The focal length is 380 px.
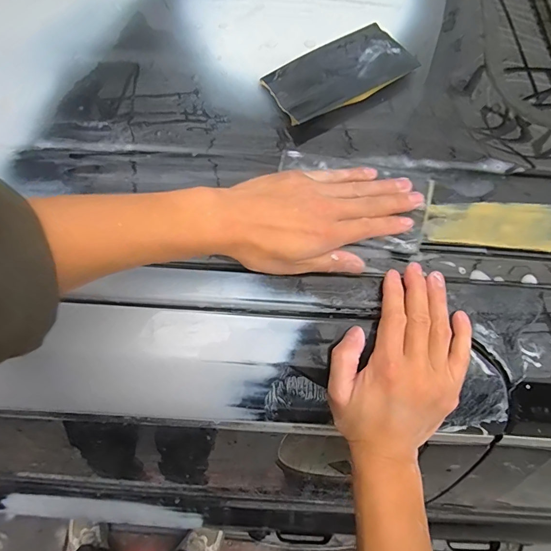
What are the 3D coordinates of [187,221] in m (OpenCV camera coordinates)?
(-0.064, -0.039, 0.274)

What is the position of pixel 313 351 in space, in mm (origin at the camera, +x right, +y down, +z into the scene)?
(33, 65, 325)

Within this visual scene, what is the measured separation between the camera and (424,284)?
1.062 ft

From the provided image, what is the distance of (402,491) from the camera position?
0.291 meters

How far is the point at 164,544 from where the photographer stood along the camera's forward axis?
1.136m

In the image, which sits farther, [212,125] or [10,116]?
[10,116]

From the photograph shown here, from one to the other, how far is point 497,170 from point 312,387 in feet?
0.878

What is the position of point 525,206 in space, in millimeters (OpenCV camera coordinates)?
(231, -63, 350)

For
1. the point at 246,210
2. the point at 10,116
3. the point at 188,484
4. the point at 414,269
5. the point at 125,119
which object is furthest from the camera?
the point at 188,484

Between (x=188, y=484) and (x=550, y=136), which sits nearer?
(x=550, y=136)

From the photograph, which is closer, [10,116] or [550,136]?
[550,136]

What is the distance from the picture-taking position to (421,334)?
11.99 inches

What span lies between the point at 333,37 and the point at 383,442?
389mm

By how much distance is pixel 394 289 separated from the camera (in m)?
0.320

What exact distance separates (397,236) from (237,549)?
1201mm

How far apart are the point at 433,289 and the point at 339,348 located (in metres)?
0.096

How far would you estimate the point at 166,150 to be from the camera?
0.364 metres

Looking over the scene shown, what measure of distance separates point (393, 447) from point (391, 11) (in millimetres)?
434

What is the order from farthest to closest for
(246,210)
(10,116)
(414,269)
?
(10,116), (414,269), (246,210)

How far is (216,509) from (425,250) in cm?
69.3

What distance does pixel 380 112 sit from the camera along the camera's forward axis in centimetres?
37.4

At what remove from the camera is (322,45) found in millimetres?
388

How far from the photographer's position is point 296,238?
30.5 cm
